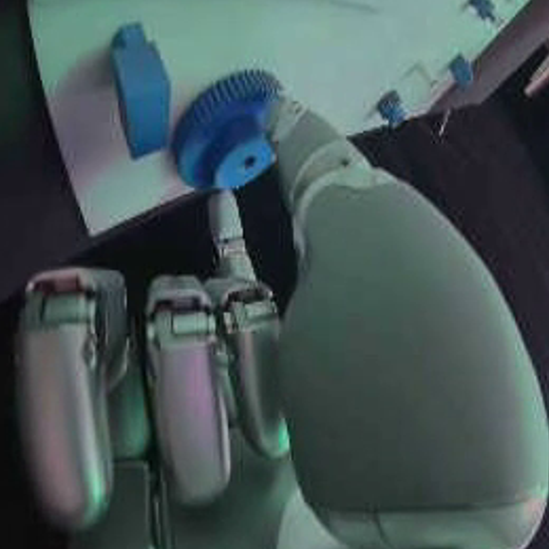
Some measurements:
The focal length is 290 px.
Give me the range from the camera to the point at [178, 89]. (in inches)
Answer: 4.0
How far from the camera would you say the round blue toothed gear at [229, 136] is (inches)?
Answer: 4.7
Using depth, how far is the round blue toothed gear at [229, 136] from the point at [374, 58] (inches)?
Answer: 4.4
